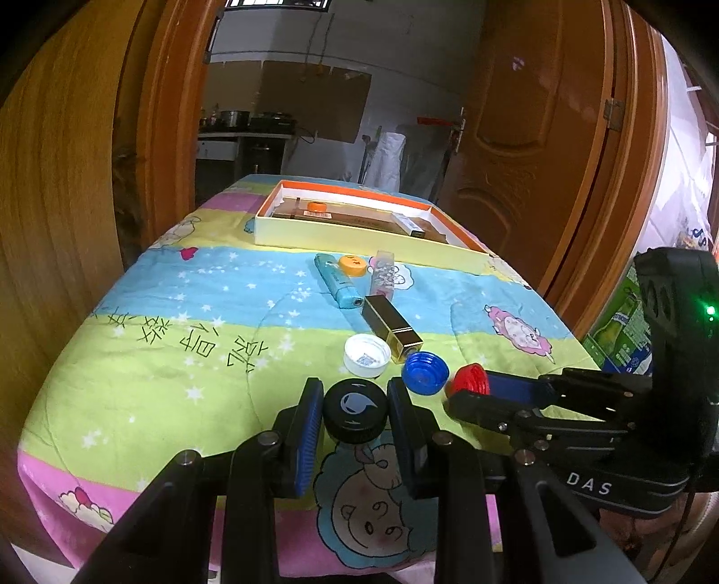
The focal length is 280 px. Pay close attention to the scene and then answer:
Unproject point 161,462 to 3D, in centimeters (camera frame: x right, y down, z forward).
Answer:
(-9.4, 7.2, 9.4)

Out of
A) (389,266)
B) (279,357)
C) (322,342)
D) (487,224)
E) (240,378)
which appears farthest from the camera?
(487,224)

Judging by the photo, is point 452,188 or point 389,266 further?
point 452,188

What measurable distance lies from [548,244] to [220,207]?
764 mm

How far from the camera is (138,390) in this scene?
118mm

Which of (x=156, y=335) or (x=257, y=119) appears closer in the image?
(x=156, y=335)

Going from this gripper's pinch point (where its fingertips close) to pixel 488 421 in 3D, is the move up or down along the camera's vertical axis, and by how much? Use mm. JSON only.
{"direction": "down", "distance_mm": 22}

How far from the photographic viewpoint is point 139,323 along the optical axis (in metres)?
0.156

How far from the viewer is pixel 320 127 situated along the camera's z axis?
73.23 inches

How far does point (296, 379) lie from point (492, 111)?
1.204 meters

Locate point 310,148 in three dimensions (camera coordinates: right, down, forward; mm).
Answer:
(-372, -1345, 1924)

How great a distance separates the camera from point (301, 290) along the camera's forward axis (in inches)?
9.38

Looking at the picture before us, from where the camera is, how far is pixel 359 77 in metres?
1.634

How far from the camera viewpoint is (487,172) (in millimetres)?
865

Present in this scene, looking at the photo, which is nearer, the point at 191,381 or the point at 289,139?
the point at 191,381

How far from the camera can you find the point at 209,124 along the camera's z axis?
131.1 centimetres

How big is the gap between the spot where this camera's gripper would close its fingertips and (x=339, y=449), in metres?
0.036

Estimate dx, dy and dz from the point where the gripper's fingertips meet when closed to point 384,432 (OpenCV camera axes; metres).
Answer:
(0.016, 0.031, 0.012)

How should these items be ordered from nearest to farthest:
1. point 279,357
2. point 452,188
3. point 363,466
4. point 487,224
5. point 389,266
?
1. point 363,466
2. point 279,357
3. point 389,266
4. point 487,224
5. point 452,188

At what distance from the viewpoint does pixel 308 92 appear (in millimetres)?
1654

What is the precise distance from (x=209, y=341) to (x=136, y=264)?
0.502 ft

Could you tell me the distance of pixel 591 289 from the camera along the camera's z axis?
1.624 feet

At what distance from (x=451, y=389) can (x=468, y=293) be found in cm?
17.0

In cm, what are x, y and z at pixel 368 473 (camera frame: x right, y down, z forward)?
(0.6, 8.0, 12.2)

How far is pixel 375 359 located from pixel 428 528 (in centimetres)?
10.8

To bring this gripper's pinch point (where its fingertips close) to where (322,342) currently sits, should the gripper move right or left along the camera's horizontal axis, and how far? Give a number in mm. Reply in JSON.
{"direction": "left", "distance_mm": 23}

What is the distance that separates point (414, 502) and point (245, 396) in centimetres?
10.7
